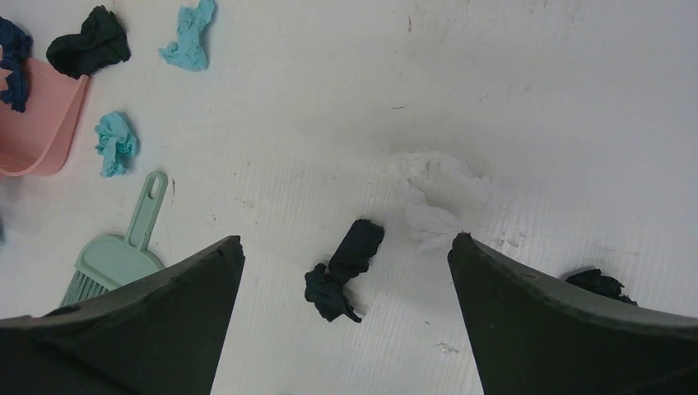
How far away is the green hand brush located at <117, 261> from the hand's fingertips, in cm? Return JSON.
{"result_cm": 32.3}

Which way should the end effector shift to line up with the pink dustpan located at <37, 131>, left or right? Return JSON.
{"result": "left"}

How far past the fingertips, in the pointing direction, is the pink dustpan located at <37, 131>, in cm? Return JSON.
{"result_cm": 23.0}

